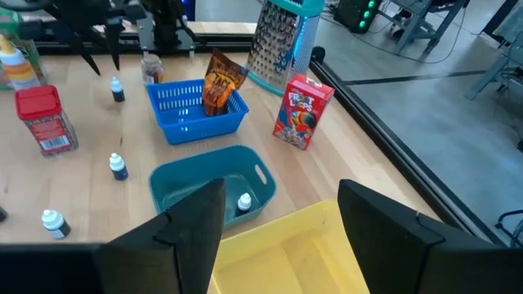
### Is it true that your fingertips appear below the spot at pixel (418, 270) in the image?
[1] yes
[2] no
2

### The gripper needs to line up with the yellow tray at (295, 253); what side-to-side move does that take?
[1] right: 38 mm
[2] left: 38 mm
1

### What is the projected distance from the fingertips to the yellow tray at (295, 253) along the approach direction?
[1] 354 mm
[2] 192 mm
2

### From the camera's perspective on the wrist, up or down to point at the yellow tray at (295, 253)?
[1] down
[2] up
1

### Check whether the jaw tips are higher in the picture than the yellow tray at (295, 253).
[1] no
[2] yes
2

